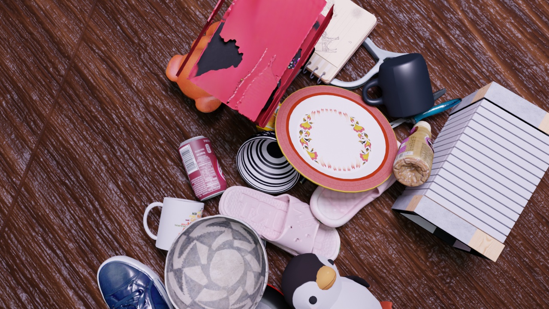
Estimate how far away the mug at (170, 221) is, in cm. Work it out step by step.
Edges: (202, 202), (157, 247)
Actual size ≈ 11.9 cm
Size in pixels = √((202 - 157)² + (247 - 202)²) = 64 px
Focal length ≈ 390 px
Depth = focal length · actual size / size in pixels = 390 · 11.9 / 64 = 72.5 cm
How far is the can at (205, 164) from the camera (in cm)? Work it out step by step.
Edges: (191, 137), (214, 197)
Actual size ≈ 12.1 cm
Size in pixels = √((214 - 191)² + (197 - 137)²) = 64 px
Depth = focal length · actual size / size in pixels = 390 · 12.1 / 64 = 73.7 cm
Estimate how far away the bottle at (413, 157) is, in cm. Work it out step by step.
Edges: (423, 120), (407, 186)
Actual size ≈ 11.9 cm
Size in pixels = √((423 - 407)² + (186 - 120)²) = 68 px
Depth = focal length · actual size / size in pixels = 390 · 11.9 / 68 = 68.2 cm
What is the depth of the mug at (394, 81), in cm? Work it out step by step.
Edges: (361, 91), (432, 91)
Actual size ≈ 13.0 cm
Size in pixels = 432 - 361 = 71 px
Depth = focal length · actual size / size in pixels = 390 · 13.0 / 71 = 71.4 cm
